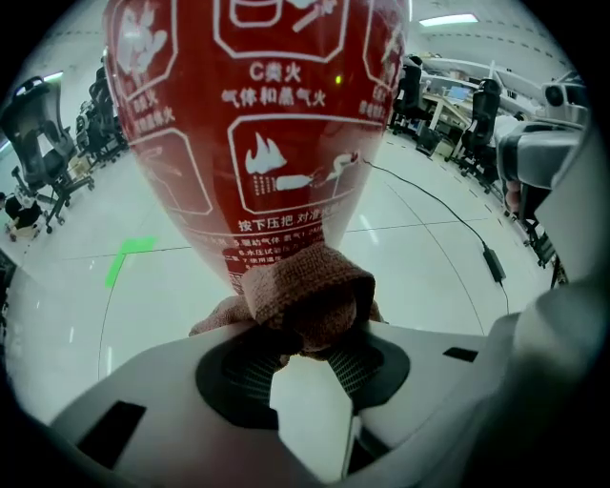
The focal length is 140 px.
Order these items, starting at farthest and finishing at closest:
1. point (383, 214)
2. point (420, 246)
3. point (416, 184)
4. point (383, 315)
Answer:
point (416, 184) → point (383, 214) → point (420, 246) → point (383, 315)

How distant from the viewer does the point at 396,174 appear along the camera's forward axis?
1.804 feet

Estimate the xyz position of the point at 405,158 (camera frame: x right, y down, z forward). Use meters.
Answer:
(0.723, -0.547, 0.781)

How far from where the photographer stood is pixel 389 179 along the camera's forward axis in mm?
506

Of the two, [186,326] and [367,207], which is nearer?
[186,326]

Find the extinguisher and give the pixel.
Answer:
[258,124]

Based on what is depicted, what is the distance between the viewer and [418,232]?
32.6 centimetres

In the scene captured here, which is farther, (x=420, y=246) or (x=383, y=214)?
(x=383, y=214)

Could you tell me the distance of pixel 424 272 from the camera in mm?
251

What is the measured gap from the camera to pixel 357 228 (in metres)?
0.317

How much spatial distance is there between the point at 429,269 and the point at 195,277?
0.475 metres

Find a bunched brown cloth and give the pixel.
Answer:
(305, 295)

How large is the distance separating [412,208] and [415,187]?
0.668 ft

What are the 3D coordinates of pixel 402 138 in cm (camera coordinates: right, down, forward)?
(139.4, -135.8, 147.2)

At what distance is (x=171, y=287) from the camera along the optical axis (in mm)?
193

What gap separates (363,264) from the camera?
0.258 metres

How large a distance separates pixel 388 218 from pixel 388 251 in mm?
115

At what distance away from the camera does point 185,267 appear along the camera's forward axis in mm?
221

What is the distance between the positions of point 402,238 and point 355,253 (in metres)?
0.146
